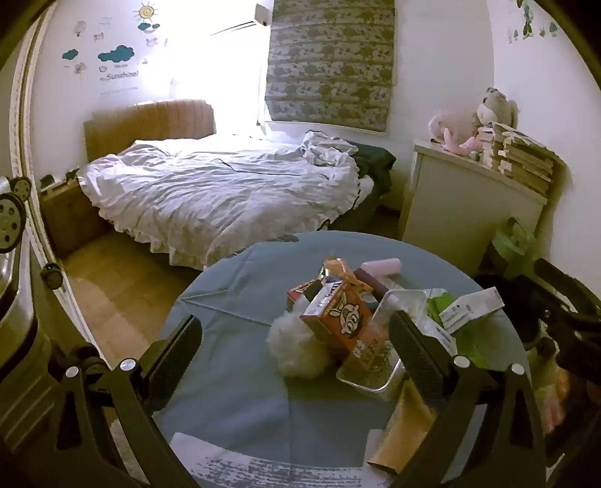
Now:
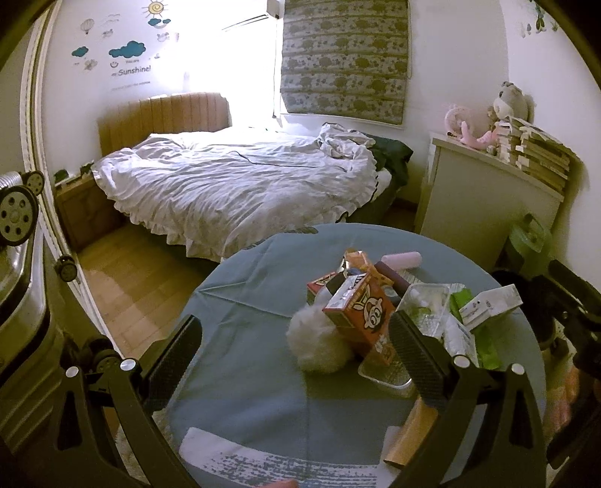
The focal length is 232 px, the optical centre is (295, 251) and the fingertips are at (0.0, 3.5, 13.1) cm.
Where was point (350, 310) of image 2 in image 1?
[326, 316]
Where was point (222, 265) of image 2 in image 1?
[204, 274]
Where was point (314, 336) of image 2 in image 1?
[294, 343]
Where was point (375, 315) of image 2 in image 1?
[352, 321]
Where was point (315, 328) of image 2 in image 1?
[294, 335]
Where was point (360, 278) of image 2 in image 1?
[337, 286]
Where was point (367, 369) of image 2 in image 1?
[346, 374]
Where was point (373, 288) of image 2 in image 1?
[350, 295]
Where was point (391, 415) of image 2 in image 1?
[372, 418]
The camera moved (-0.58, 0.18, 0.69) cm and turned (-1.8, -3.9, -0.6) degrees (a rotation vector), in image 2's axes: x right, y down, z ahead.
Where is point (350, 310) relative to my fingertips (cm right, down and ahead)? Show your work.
In image 1: (326, 316)
Lens distortion: small
With the camera's turn undone = (326, 316) rotated by (1.8, 3.9, 0.6) degrees = (341, 309)
Parallax in x = 341 - 350 = -9 px, too small to triangulate
Depth by eye ≈ 18.1 cm
Right of the camera ≈ 4.5 cm
Down from the camera ≈ 4.8 cm
Offset = (right, down, depth) - fingertips = (4.5, 4.8, 18.1) - (0.0, 3.5, 13.1) = (4.5, 1.3, 5.0) cm
Would the fingertips close on that exact spot? no
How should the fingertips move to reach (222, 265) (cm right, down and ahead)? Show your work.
In image 1: (204, 274)
Lens distortion: small
With the camera's turn undone = (204, 274) rotated by (1.8, 3.9, 0.6) degrees = (222, 265)
Parallax in x = 222 - 222 = 0 px, too small to triangulate
Depth by eye ≈ 35.0 cm
Right of the camera ≈ -11.4 cm
Down from the camera ≈ 2.3 cm
Offset = (right, down, depth) - fingertips = (-11.4, 2.3, 35.0) - (0.0, 3.5, 13.1) = (-11.4, -1.2, 21.9) cm
Would the fingertips close on that exact spot? no
